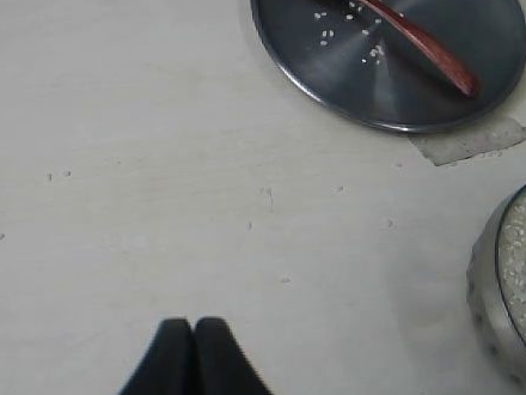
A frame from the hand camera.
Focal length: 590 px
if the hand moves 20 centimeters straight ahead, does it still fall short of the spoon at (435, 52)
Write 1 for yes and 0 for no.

1

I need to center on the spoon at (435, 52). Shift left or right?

right

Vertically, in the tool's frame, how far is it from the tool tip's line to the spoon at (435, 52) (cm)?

up 2.7

